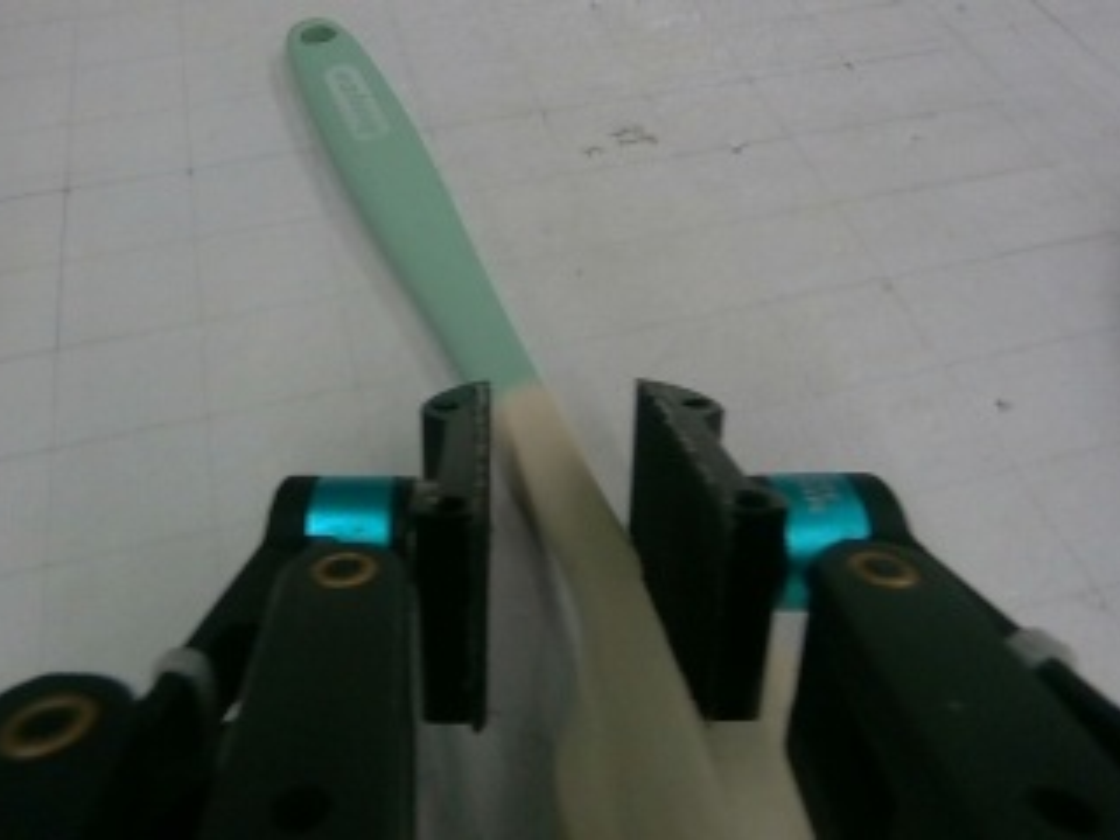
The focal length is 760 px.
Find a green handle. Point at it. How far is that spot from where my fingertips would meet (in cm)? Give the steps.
Where the fingertips would meet: at (547, 463), depth ~ 11.2 cm
Green handle: at (379, 155), depth ~ 14.4 cm
Forward = object depth - fingertip depth = 14.4 - 11.2 = 3.2 cm
Right of the fingertips ~ -2.9 cm
Down from the fingertips ~ -5.6 cm
Straight-line distance = sqrt(forward**2 + right**2 + down**2) = sqrt(3.2**2 + (-2.9)**2 + (-5.6)**2) = 7.1 cm
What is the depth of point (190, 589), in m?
0.11
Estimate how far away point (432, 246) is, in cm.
13.3
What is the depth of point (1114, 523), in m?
0.11
